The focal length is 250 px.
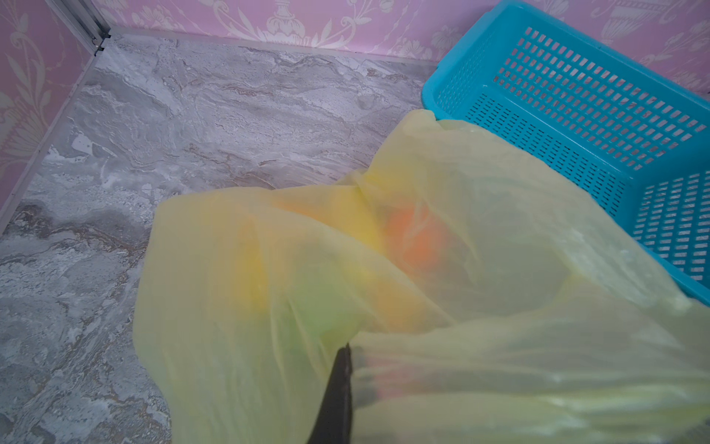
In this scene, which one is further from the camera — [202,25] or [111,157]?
[202,25]

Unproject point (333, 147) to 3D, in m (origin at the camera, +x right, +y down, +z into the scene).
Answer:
(-0.027, -0.094, 0.359)

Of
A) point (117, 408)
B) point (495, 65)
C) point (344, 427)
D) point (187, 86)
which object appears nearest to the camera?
point (344, 427)

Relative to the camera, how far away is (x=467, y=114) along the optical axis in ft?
1.32

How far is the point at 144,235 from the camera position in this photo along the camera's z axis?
0.950ft

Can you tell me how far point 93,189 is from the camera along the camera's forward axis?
0.994 ft

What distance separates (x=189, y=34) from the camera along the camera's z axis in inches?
17.28

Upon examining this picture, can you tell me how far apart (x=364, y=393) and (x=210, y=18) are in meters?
0.55

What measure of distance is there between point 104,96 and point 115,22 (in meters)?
0.17

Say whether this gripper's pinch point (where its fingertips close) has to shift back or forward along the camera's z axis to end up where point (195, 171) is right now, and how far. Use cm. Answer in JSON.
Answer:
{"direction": "forward", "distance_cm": 23.1}

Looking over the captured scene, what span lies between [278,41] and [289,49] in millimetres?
45

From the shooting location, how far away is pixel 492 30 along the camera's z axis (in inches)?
13.56

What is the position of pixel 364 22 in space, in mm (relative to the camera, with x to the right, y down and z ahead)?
(20, -305, 415)

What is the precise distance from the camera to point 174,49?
39.9cm

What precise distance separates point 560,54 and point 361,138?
0.30 meters

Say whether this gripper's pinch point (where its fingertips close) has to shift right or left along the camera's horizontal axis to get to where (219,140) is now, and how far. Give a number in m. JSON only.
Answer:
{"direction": "left", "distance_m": 0.183}

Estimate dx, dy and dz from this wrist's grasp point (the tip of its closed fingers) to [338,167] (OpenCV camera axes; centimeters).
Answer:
(-1.8, -11.7, 25.4)

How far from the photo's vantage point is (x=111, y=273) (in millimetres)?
272

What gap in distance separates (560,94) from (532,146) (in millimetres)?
79

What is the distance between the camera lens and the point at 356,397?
7.3cm

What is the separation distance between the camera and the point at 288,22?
1.374 ft

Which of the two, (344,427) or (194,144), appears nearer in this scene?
(344,427)

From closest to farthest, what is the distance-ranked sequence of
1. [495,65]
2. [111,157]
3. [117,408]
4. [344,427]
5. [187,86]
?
1. [344,427]
2. [117,408]
3. [111,157]
4. [187,86]
5. [495,65]

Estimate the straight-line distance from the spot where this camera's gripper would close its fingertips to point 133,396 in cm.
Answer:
27.2

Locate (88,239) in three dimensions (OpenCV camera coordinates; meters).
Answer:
(-0.299, 0.023, 0.282)

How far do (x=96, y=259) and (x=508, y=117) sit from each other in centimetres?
58.9

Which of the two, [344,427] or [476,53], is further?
[476,53]
